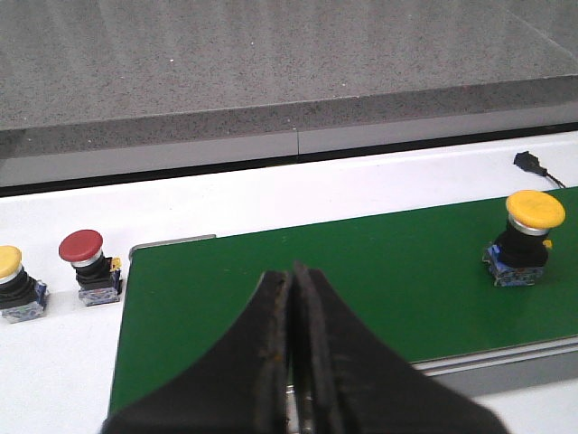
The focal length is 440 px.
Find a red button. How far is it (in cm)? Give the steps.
Location: (81, 244)
Edges: (60, 245), (101, 245)
Size in pixels = 101 - 60 = 41 px
True size: about 3.7 cm
Distance from the camera = focal length * true size / size in pixels = 440 * 3.7 / 41 = 39.7 cm
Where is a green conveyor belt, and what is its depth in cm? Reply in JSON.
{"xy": [406, 268], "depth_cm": 37.6}
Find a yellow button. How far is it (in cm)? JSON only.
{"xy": [536, 210], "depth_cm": 32.8}
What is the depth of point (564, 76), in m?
0.558
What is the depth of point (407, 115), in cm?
57.2
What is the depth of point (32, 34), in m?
0.735
